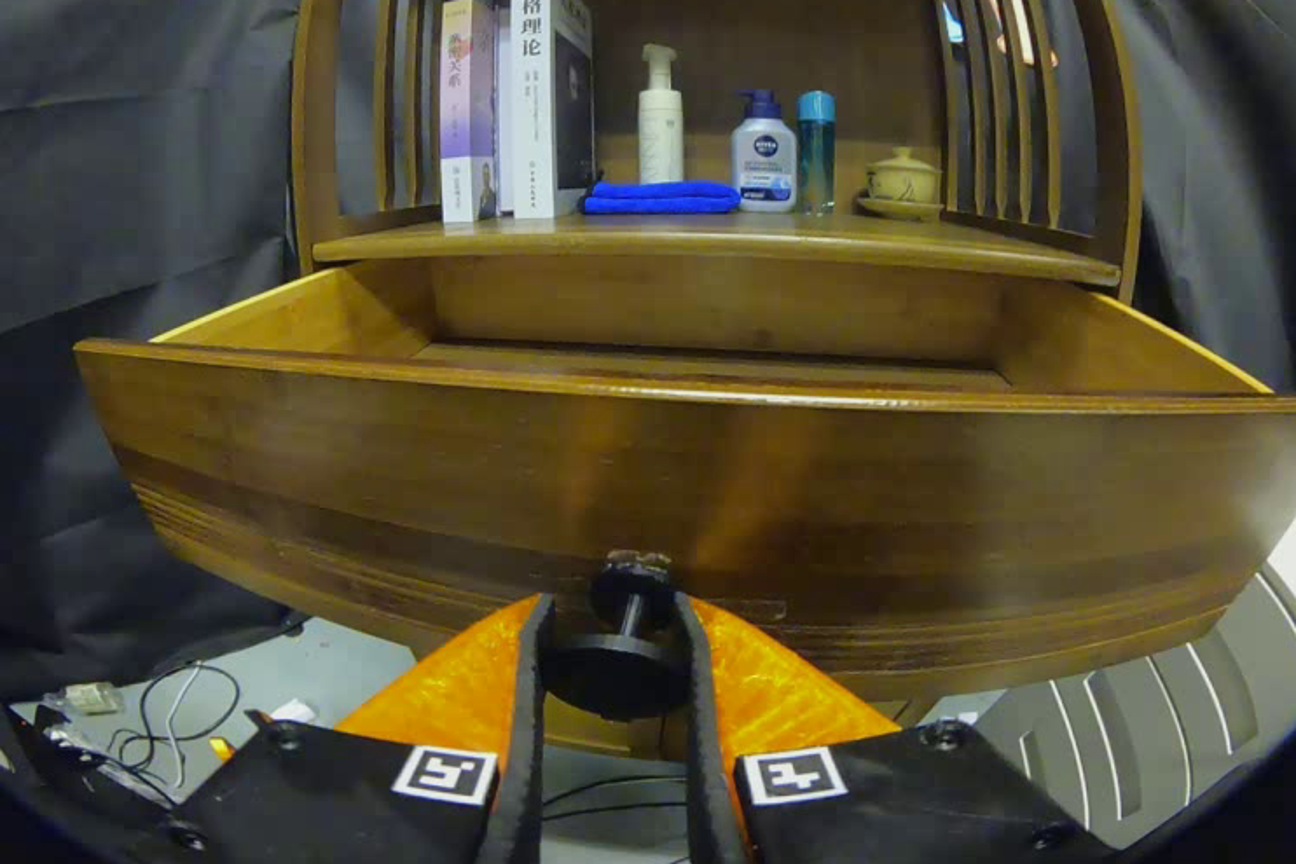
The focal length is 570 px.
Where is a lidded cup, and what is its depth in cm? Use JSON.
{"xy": [902, 180], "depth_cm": 48.7}
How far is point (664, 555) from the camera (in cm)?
15.0
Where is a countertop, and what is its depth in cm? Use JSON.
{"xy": [720, 241], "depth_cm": 30.7}
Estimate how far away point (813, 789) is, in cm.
5.7
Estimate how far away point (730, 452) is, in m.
0.14
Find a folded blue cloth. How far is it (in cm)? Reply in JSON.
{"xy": [661, 194], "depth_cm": 47.8}
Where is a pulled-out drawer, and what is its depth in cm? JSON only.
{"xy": [703, 496], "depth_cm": 14.1}
